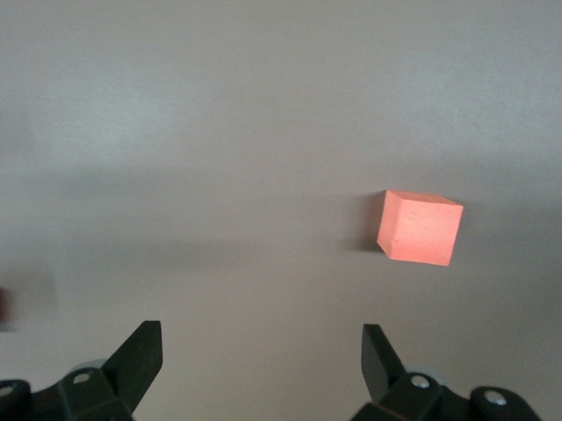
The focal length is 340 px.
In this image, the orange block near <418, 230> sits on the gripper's right.
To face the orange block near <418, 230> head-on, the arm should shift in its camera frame up.
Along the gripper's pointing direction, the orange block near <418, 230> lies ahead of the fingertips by 17 cm.
